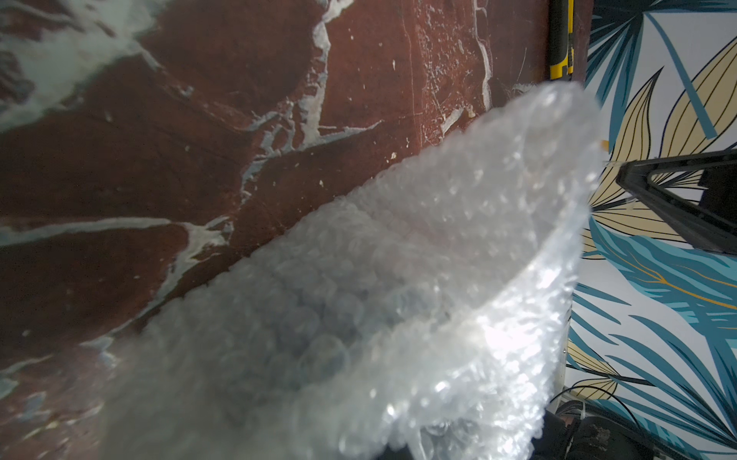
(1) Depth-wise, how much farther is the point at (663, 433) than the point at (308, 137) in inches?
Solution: It's 15.4 in farther away.
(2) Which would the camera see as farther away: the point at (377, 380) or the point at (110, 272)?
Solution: The point at (110, 272) is farther.
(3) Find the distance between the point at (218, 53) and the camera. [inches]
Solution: It's roughly 4.1 in from the lens.
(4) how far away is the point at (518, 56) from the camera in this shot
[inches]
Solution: I'd estimate 10.2 in.
